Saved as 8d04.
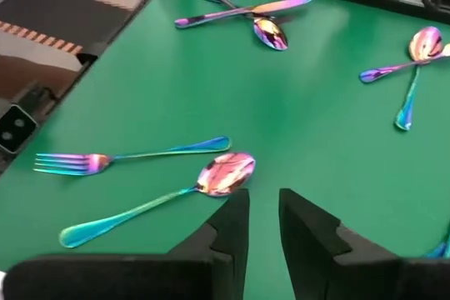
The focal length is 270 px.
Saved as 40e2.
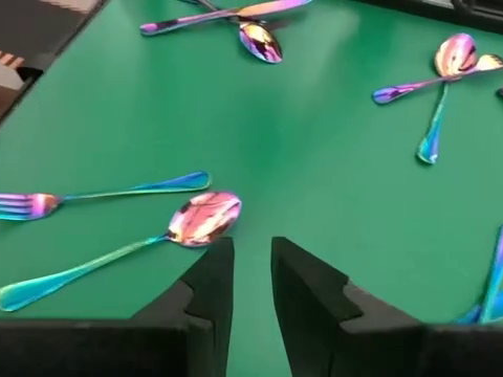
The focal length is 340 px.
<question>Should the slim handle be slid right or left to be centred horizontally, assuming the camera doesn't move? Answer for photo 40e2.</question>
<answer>right</answer>
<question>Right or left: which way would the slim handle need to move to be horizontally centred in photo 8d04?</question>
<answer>right</answer>
